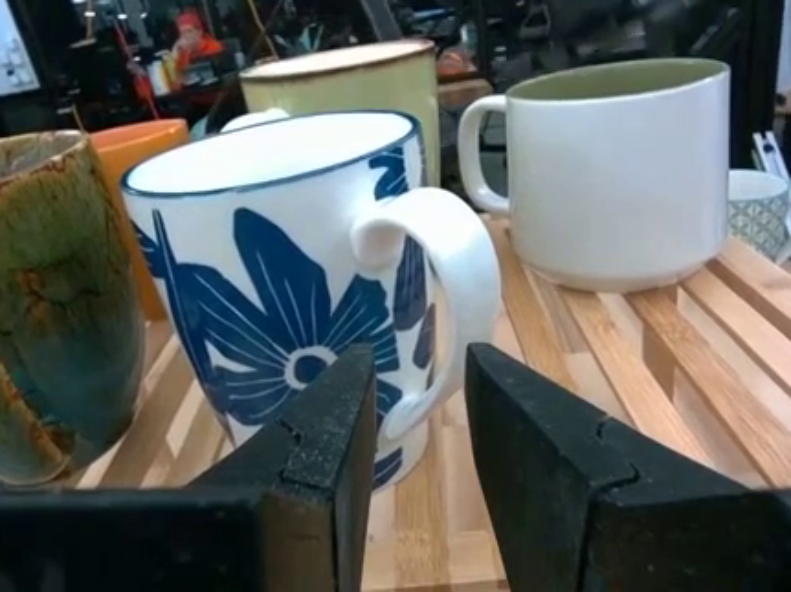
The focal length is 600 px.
Operator: Operator question: how far should I jog the arm left/right and up/down to center on the blue-flowered mug seen at 276,208?
A) 0.03 m to the left, 0.02 m up B) 0.03 m to the right, 0.02 m up C) 0.03 m to the left, 0.02 m down D) 0.03 m to the right, 0.02 m down
Robot: A)
Operator: image from the wrist: is it up or down to get on the white handle seen at 426,215
A) up B) down
Robot: A)
Operator: How far is it, along the gripper's heading, from the fingertips to the blue-flowered mug seen at 276,208?
A) 0.02 m B) 0.04 m
Robot: B)
Operator: Ignoring left-right and up-down, how far ahead of the fingers along the gripper's pointing direction is the white handle seen at 426,215 in metres? Roughly is fine.
Robot: 0.03 m
